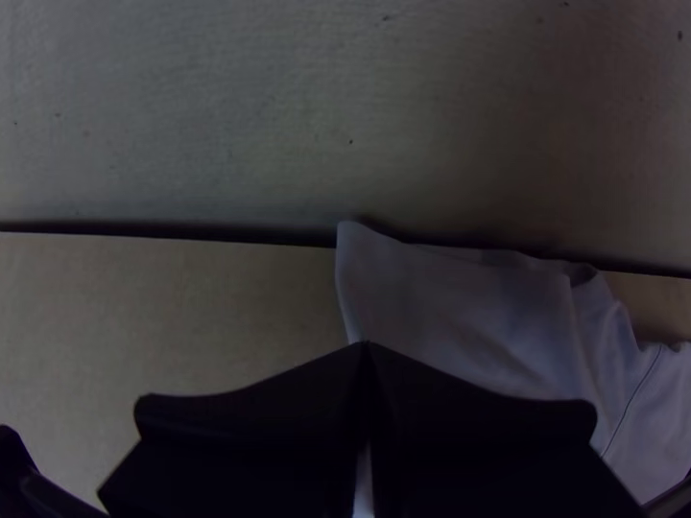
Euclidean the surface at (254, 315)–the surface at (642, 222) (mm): 233
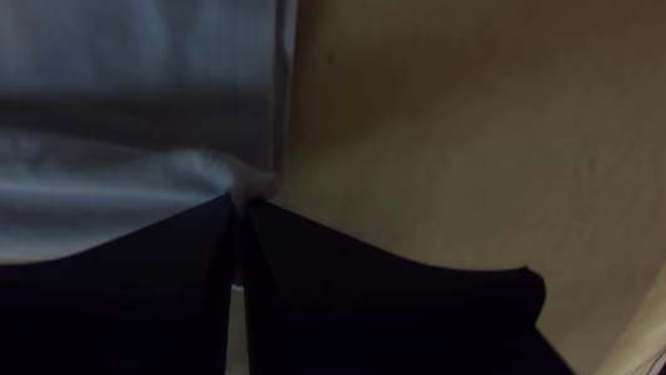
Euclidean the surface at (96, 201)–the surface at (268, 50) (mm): 80
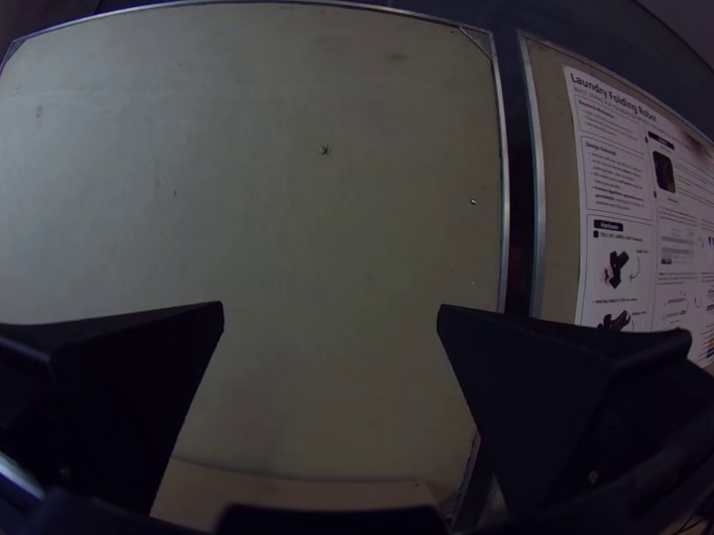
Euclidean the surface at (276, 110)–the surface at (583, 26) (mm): 1160
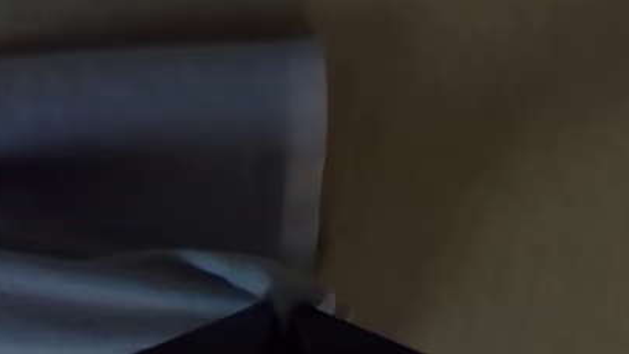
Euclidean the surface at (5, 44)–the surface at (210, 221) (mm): 98
